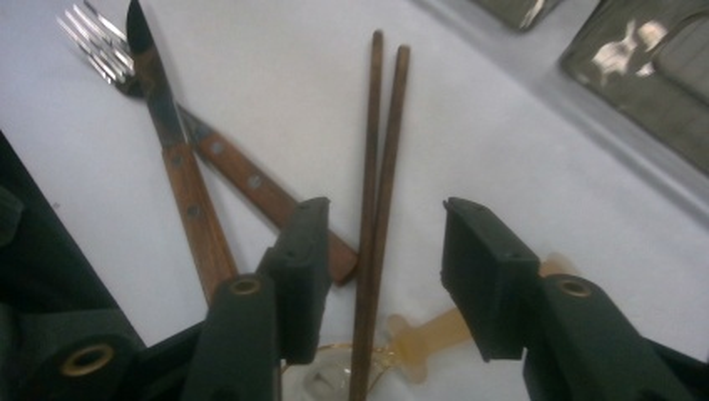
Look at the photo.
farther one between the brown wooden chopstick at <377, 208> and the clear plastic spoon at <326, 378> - the brown wooden chopstick
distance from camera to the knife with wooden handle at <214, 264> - 15 cm
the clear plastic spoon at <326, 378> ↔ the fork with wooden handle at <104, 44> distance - 21 cm
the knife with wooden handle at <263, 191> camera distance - 17 cm
